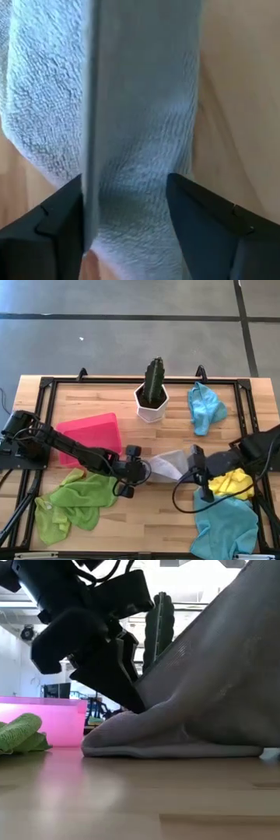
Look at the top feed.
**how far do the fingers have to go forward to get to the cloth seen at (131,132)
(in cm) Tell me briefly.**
1.8 cm in the pointing direction.

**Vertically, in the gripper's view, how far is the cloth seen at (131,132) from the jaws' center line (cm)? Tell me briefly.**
Should be 1.9 cm up.

